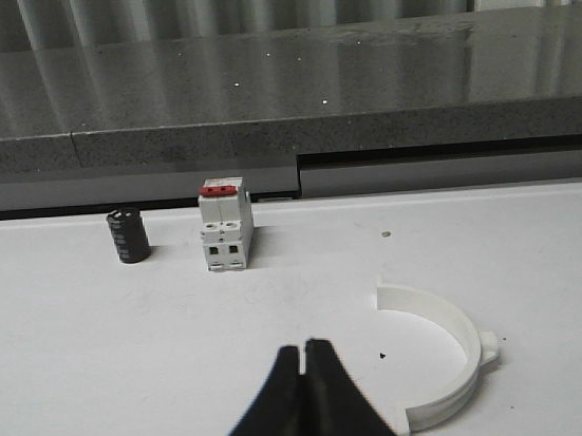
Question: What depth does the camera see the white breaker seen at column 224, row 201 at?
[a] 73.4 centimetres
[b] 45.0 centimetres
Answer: b

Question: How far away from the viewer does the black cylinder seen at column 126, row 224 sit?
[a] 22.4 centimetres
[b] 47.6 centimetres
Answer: b

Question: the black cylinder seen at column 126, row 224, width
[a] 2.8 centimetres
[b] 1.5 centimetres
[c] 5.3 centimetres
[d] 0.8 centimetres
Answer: a

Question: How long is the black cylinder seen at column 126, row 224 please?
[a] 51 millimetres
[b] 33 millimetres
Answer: a

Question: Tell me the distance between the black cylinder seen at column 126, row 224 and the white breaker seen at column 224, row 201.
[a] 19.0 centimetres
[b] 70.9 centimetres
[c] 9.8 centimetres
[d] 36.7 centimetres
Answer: c

